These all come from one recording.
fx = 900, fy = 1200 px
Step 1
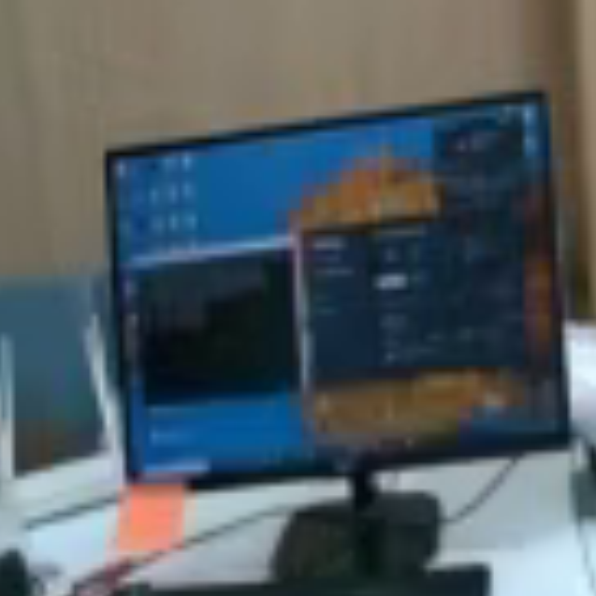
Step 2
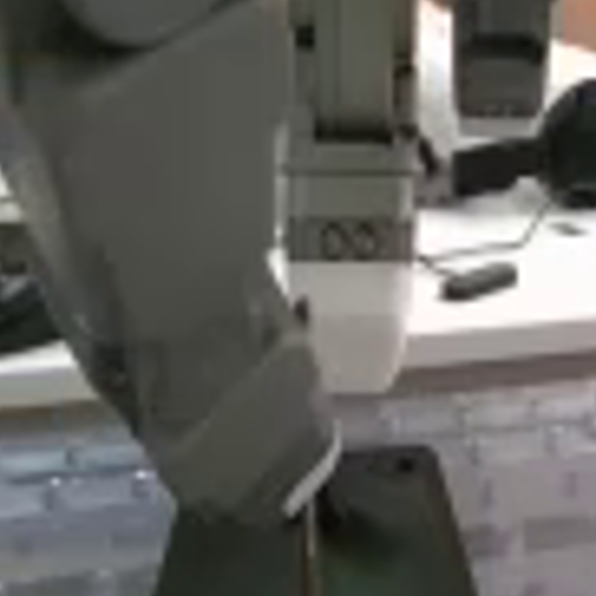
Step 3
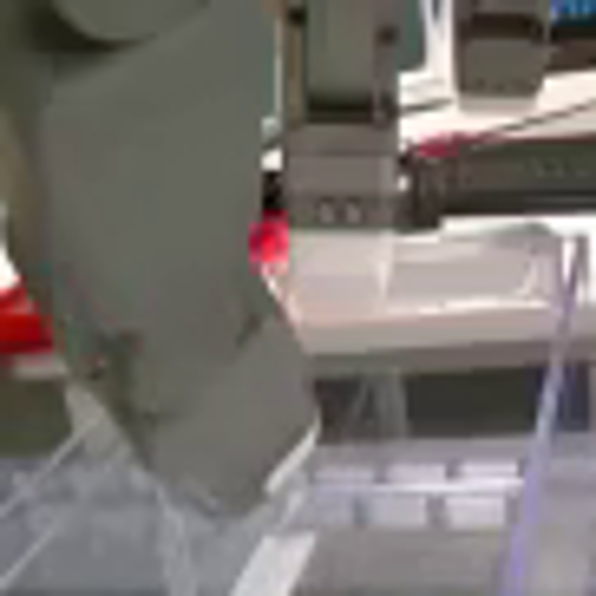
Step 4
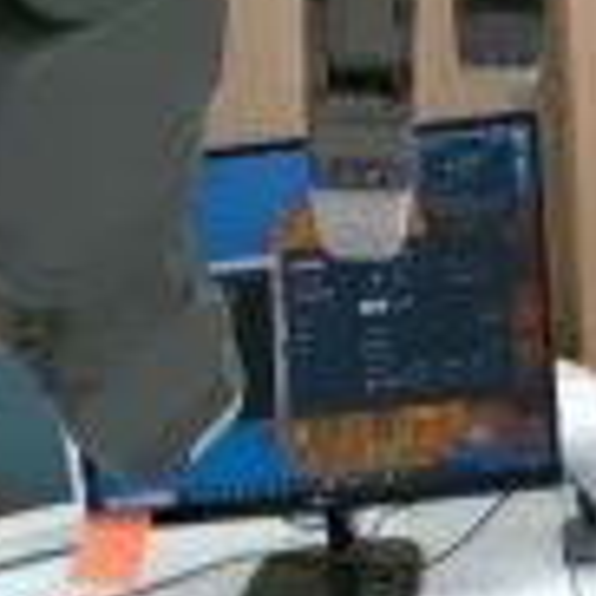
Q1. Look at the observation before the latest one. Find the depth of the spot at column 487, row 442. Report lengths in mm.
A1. 285 mm.

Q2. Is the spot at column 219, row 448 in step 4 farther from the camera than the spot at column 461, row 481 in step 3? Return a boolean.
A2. True

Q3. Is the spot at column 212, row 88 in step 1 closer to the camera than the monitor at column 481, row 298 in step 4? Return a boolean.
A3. False

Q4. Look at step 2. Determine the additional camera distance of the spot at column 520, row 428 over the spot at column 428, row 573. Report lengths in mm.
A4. 83 mm.

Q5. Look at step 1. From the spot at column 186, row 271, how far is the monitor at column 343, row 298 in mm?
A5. 194 mm.

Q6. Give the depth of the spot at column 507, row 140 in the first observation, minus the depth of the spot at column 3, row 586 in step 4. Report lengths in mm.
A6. -232 mm.

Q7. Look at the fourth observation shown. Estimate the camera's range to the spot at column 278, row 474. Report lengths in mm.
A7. 1049 mm.

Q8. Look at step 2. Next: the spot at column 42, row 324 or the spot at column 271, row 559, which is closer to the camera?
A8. The spot at column 271, row 559.

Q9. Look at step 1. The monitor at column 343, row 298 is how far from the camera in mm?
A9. 1090 mm.

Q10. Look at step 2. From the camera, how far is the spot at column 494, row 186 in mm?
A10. 907 mm.

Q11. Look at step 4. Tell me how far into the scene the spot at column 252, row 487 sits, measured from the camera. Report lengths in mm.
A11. 1056 mm.

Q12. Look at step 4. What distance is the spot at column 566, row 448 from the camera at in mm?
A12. 1043 mm.

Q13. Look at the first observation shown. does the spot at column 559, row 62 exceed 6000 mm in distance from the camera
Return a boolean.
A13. False

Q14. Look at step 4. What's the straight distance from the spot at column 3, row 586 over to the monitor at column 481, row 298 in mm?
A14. 695 mm.

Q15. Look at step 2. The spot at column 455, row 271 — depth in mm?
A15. 710 mm.

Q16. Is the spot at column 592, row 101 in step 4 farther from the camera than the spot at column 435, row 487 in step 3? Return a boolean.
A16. True

